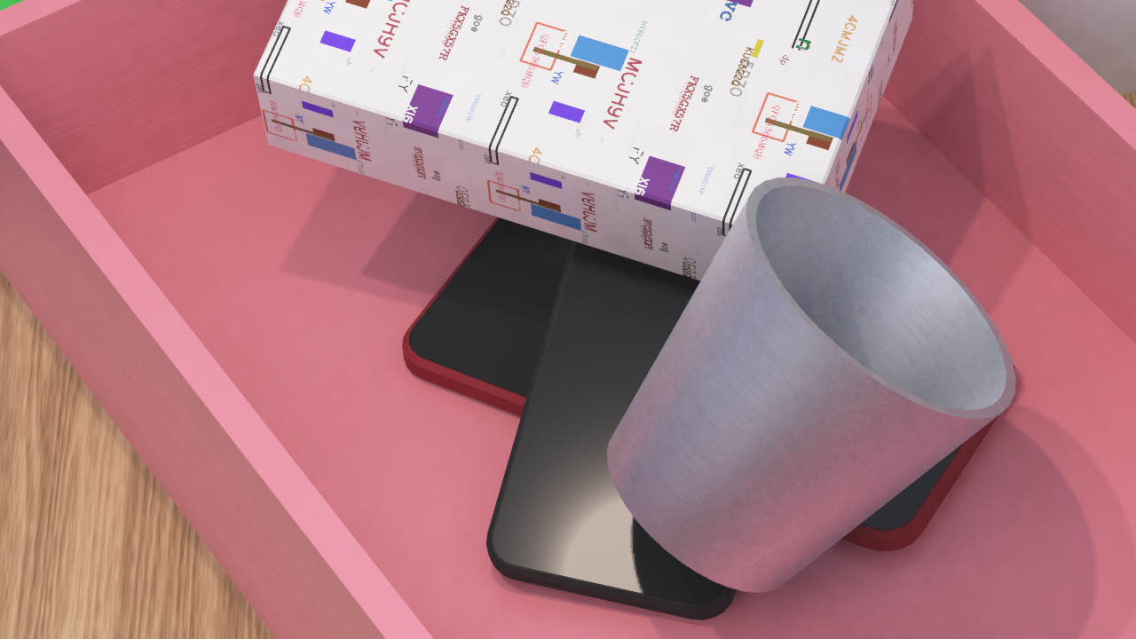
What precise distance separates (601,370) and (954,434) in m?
0.13

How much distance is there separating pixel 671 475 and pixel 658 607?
64mm

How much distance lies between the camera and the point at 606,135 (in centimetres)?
108.4

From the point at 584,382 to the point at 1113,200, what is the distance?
0.503 feet

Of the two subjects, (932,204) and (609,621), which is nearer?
(609,621)

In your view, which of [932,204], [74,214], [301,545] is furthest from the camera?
[932,204]

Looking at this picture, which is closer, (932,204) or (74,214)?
(74,214)

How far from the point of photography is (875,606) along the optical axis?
1084mm

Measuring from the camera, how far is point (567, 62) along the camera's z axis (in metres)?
1.09

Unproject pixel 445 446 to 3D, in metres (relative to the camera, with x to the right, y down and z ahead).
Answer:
(-0.034, 0.035, 1.134)

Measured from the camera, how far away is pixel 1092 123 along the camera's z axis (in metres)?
1.11

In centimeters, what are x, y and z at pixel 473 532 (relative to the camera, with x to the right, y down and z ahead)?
(-2.6, 5.8, 111.1)

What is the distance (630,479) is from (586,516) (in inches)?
2.06

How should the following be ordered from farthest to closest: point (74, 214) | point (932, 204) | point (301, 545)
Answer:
point (932, 204), point (74, 214), point (301, 545)

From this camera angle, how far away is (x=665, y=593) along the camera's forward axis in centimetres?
108.1

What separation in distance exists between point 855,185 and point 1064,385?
0.324ft

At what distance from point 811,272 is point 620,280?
0.231 feet

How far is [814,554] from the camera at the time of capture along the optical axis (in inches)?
41.13

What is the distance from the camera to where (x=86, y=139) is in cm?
119.8

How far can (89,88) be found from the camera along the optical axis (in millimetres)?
1186

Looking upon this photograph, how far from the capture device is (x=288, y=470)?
3.392ft

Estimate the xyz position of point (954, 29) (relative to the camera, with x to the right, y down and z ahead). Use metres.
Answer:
(0.110, -0.082, 1.159)
